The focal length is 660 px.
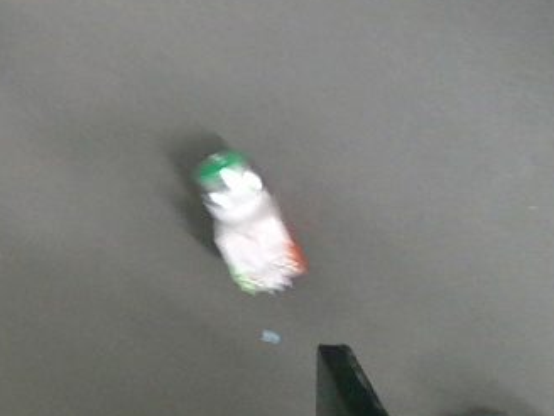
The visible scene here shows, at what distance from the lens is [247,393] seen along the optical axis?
38.7cm

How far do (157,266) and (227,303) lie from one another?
43mm

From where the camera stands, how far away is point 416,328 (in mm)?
380

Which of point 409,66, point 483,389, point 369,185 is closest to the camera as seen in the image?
point 409,66

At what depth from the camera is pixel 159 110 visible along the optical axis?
0.32m

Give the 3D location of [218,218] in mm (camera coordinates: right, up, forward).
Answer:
(-28, -5, 311)

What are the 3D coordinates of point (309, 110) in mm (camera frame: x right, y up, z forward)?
(15, 48, 325)

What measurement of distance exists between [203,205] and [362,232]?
84 millimetres

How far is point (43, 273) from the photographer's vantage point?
34.4cm

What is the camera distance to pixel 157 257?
348mm

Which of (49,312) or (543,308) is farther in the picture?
(543,308)

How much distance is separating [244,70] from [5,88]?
0.12m

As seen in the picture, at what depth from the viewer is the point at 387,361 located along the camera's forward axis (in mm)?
386

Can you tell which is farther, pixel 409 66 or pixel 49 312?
pixel 49 312

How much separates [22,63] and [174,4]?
80 millimetres

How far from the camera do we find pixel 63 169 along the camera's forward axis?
1.061 ft

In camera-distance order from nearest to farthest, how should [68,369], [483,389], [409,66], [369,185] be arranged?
[409,66] < [369,185] < [68,369] < [483,389]

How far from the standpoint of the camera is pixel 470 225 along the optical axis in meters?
0.36

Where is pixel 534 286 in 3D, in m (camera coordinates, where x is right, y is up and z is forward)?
(0.135, -0.041, 0.376)

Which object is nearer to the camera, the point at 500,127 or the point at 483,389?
the point at 500,127

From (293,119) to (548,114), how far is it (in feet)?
0.41

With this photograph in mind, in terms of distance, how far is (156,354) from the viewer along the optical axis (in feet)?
1.22

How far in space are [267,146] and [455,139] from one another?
93 millimetres
